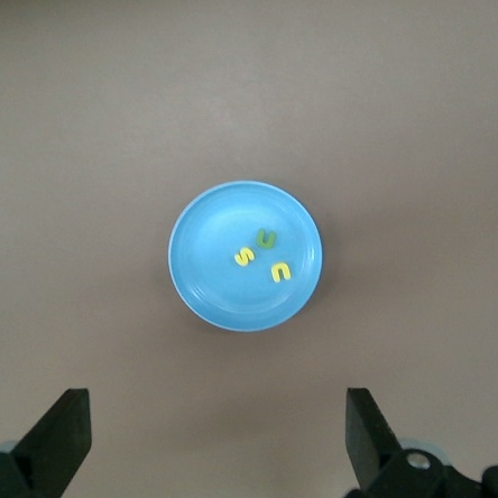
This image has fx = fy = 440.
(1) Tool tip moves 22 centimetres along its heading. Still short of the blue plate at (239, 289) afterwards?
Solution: Yes.
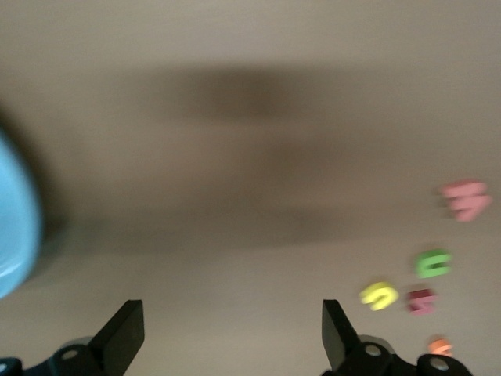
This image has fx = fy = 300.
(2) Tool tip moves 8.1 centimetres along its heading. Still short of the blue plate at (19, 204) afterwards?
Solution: No.
